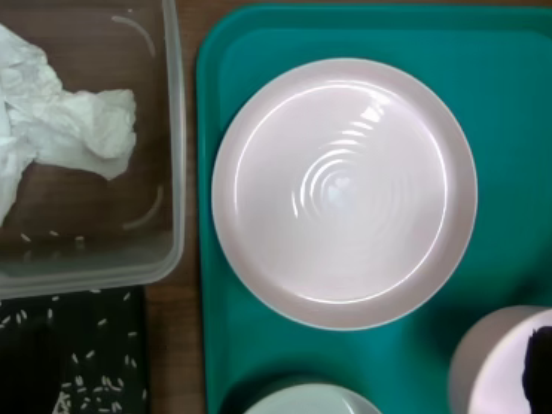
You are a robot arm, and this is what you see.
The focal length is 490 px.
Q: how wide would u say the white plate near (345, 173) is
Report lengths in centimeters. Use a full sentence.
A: The physical width of the white plate near (345, 173) comes out to 18.5 centimeters.
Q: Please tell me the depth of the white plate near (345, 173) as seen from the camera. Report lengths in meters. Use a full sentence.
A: In camera coordinates, the white plate near (345, 173) has a depth of 0.348 meters.
